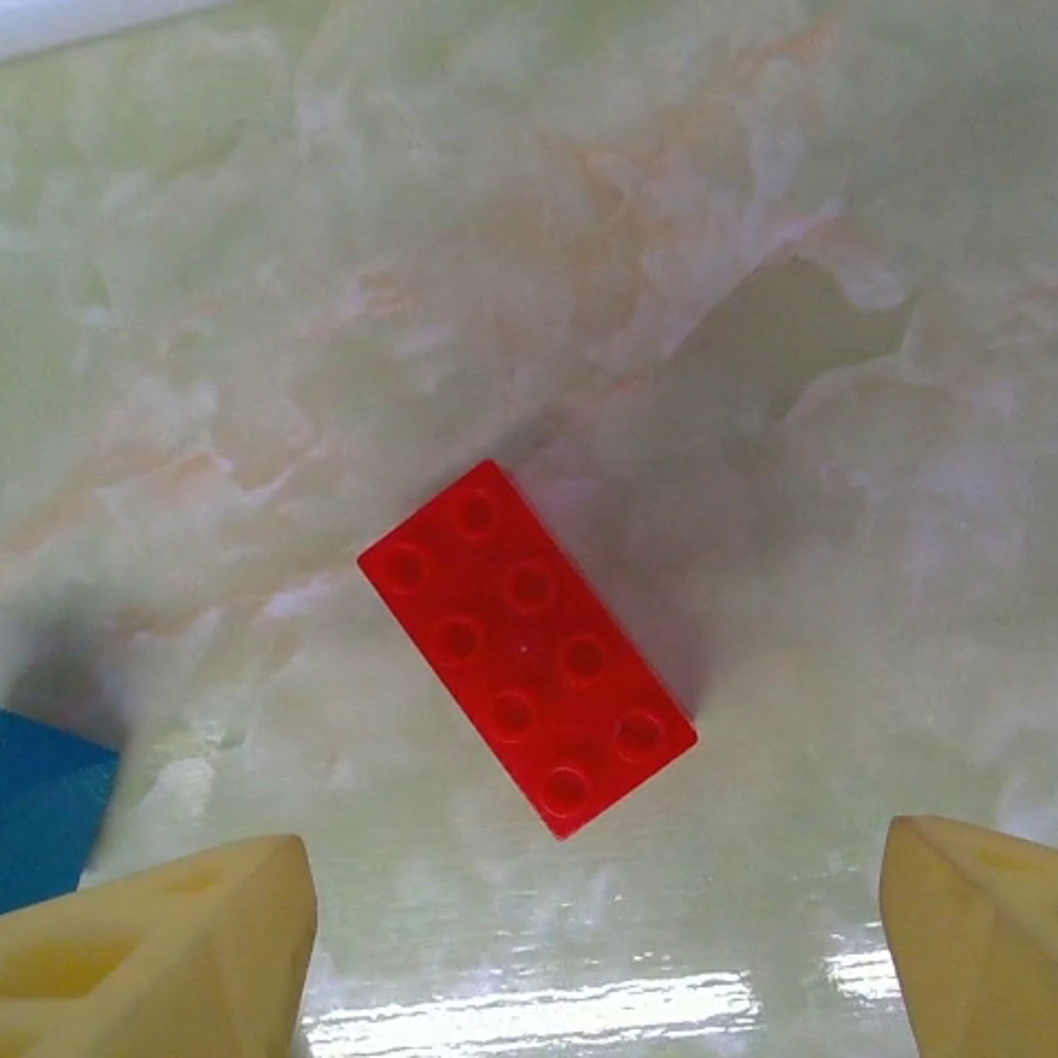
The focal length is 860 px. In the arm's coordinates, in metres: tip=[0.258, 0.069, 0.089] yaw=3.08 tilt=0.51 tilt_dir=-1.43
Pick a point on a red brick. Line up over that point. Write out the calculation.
Red brick: pixel (525, 646)
Going straight down, the gripper lands at: (630, 757)
Gap right in the image ≈ -0.018 m
Gap up in the image ≈ 0.019 m
Image right, in the arm's axes = (cos(yaw), sin(yaw)) = (cos(3.08), sin(3.08)) = (-0.998, 0.062)
Image up, in the arm's axes = (-sin(yaw), cos(yaw)) = (-0.062, -0.998)
Move = gap right * image right + gap up * image up = -0.018 * (-0.998, 0.062) + 0.019 * (-0.062, -0.998) = (0.017, -0.020) m
Goal = tip + move = (0.258, 0.069) + (0.017, -0.020) = (0.275, 0.049) m
Length of the move = sqrt(0.017^2 + (-0.020)^2) = 0.026 m
Lined up before the move (within 0.02 m)? 0.026 >= 0.02, so no
